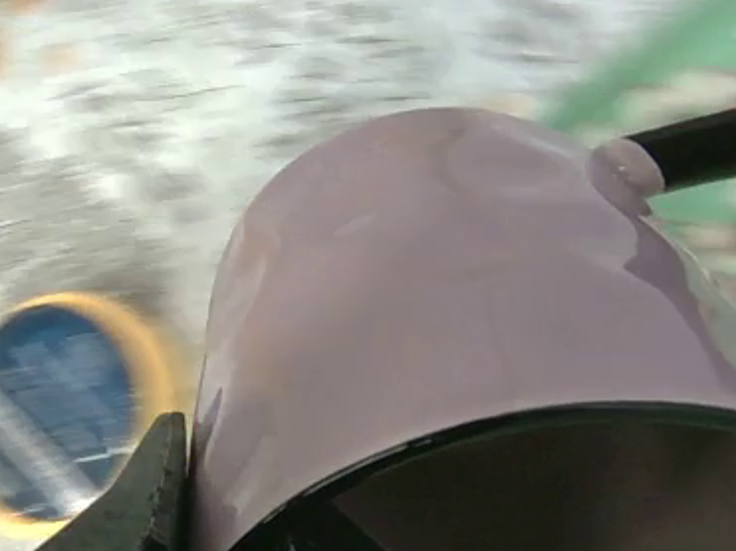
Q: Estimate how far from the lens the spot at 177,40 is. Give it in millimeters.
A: approximately 417 mm
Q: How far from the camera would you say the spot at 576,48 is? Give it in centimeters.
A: approximately 38.2 cm
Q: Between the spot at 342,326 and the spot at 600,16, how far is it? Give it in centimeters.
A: approximately 31.4 cm
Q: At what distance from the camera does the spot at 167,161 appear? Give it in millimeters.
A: approximately 406 mm
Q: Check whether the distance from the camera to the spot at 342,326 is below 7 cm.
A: no
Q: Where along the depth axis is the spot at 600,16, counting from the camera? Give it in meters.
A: approximately 0.383 m
